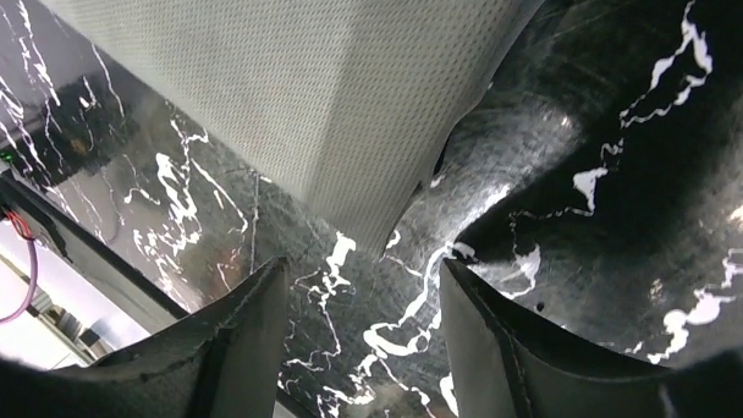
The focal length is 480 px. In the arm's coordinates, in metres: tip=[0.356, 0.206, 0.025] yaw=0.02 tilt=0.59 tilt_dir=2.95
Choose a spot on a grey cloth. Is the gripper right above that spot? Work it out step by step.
Grey cloth: at (330, 38)
Spot straight below the gripper: (393, 232)
Gap right in the image: about -0.006 m
Gap up in the image: about 0.072 m
Image right, in the arm's axes = (cos(yaw), sin(yaw)) = (cos(0.02), sin(0.02)) = (1.000, 0.020)
Image up, in the arm's axes = (-sin(yaw), cos(yaw)) = (-0.020, 1.000)
Move = gap right * image right + gap up * image up = -0.006 * (1.000, 0.020) + 0.072 * (-0.020, 1.000) = (-0.007, 0.072) m
Goal = tip + move = (0.356, 0.206) + (-0.007, 0.072) = (0.349, 0.278) m
Distance to move = sqrt((-0.007)^2 + 0.072^2) = 0.072 m
Lined up (within 0.02 m)? 0.072 >= 0.02, so no
